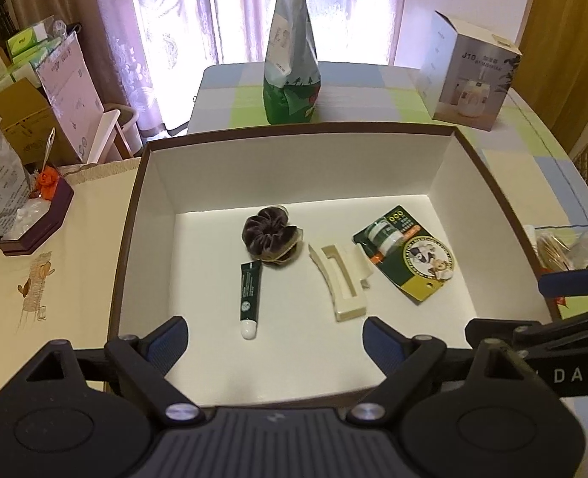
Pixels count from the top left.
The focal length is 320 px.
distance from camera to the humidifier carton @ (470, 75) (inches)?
Its depth is about 16.7 in.
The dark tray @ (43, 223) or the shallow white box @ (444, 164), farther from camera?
The dark tray is the more distant one.
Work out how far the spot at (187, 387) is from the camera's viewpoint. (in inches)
I'd say 10.3 in.
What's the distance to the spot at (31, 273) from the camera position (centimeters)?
I'd estimate 61.6 cm.
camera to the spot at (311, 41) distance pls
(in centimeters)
The depth is 38.7 cm.
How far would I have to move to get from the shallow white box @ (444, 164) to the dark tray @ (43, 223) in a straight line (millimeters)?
The distance is about 902 mm.
